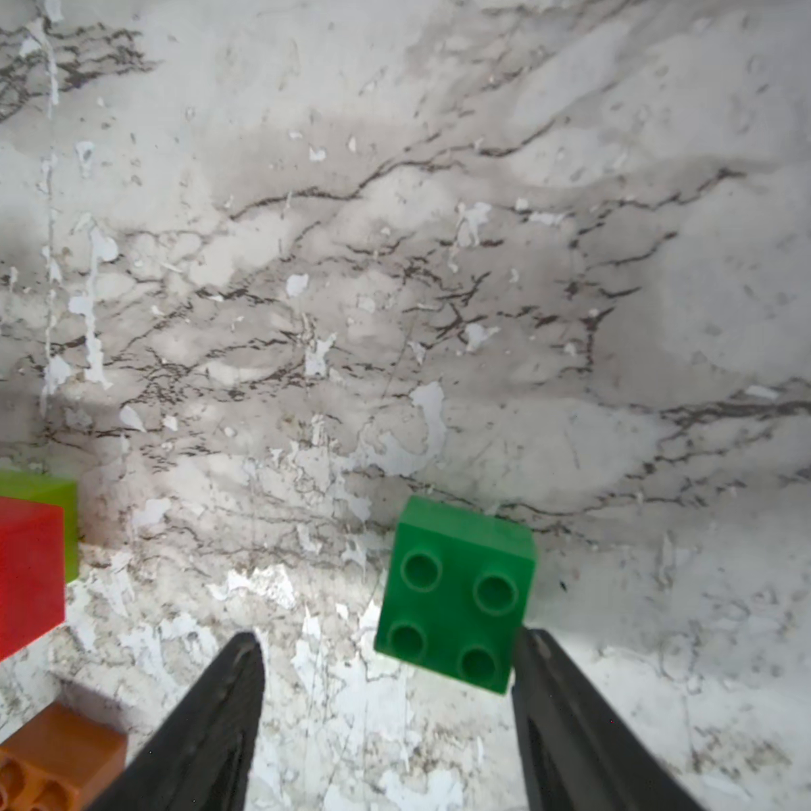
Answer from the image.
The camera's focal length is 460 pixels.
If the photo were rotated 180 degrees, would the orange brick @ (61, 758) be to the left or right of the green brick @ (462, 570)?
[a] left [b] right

[b] right

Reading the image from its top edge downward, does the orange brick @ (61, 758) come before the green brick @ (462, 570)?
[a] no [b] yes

[a] no

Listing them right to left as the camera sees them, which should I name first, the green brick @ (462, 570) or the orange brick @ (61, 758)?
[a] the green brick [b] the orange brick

[a] the green brick

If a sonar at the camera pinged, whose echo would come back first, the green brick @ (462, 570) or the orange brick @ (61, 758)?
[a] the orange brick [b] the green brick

[b] the green brick

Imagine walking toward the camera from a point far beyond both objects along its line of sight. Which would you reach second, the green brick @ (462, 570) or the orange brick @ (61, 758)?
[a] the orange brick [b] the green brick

[b] the green brick

